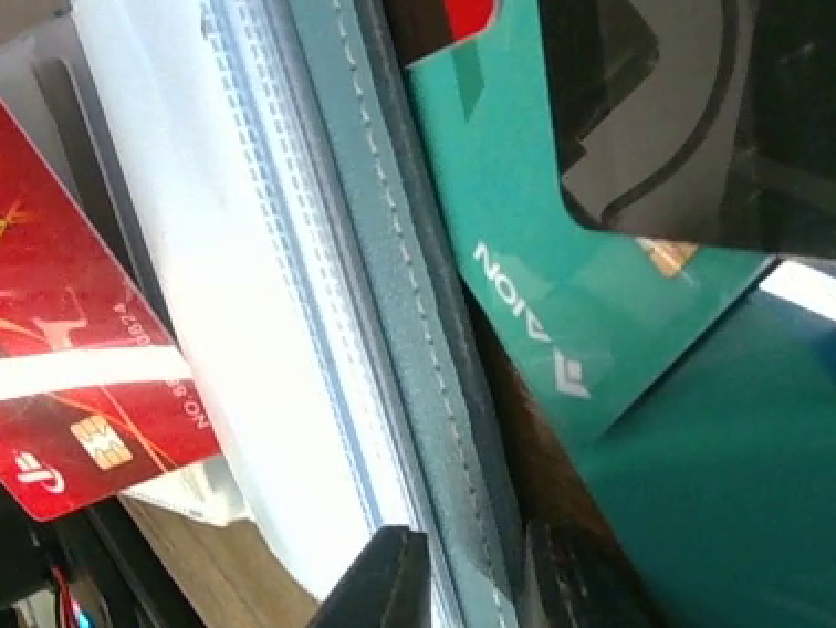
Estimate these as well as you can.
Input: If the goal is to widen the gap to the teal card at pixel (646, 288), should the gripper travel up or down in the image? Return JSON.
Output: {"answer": "down"}
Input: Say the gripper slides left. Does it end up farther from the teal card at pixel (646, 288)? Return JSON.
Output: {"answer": true}
